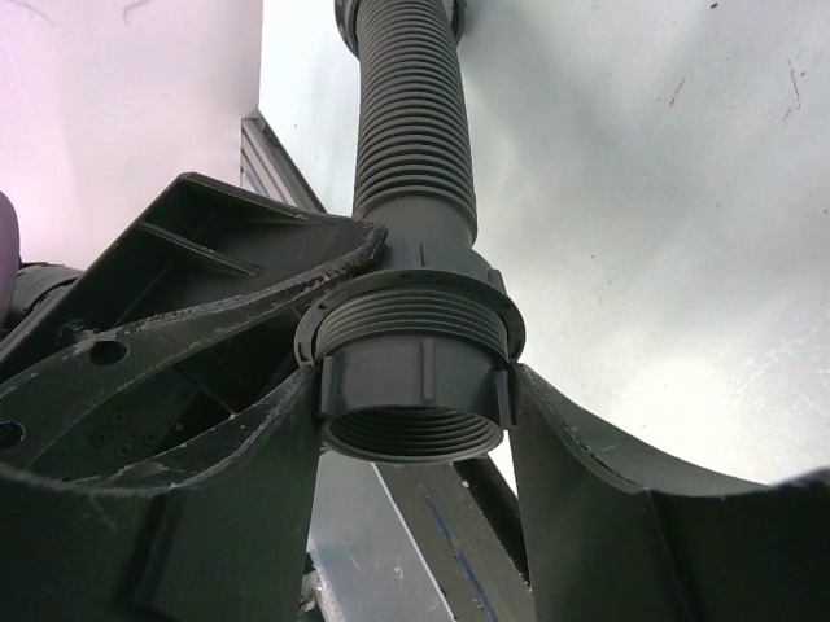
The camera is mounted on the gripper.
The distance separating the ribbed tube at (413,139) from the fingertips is 3in.
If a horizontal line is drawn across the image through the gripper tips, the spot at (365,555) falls below it.
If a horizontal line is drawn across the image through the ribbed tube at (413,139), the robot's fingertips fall below it.
